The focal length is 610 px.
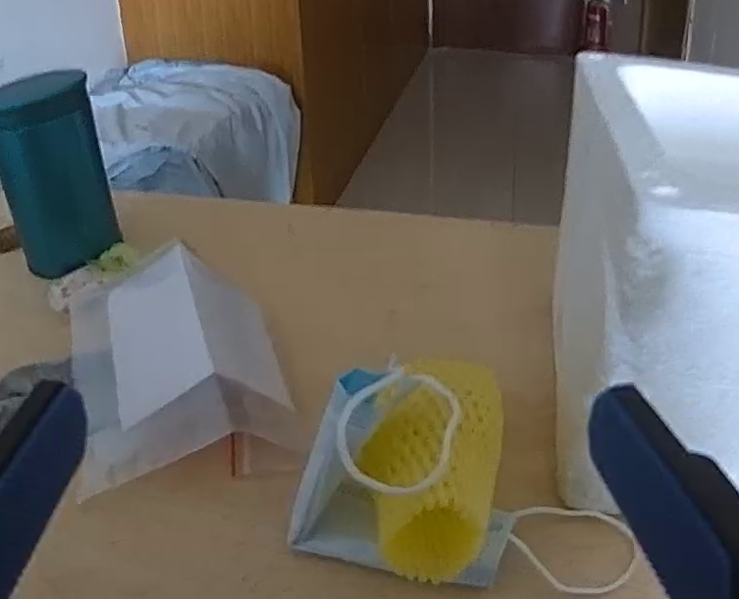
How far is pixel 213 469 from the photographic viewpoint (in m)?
0.285

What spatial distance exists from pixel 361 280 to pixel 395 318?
4.7 centimetres

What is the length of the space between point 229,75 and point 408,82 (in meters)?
1.838

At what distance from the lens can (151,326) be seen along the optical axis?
30.4cm

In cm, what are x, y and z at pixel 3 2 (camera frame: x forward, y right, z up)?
(109.8, -86.8, 67.6)

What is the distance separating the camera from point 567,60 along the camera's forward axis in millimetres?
3495

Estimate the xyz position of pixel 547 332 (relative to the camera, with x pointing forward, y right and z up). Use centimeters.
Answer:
(36.2, 11.0, -2.2)

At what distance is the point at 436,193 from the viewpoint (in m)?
2.102

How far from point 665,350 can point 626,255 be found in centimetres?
3.7

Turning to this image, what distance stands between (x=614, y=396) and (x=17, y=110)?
398 mm

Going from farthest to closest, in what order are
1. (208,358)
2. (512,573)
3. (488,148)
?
(488,148) → (208,358) → (512,573)

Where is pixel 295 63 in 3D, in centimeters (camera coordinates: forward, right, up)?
(154.5, -19.9, 64.3)

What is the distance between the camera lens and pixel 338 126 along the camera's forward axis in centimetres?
196.5

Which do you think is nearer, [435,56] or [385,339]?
[385,339]

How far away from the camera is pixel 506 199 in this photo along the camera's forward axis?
6.755 ft

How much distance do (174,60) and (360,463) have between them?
168.5cm

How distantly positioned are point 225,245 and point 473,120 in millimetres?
2425

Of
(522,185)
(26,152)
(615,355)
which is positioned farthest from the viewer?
(522,185)

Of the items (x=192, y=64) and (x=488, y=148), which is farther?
(x=488, y=148)

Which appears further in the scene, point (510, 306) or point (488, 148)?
point (488, 148)

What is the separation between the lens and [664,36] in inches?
93.36

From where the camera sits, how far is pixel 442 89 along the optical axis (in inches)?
119.27

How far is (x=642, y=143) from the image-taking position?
0.194 metres
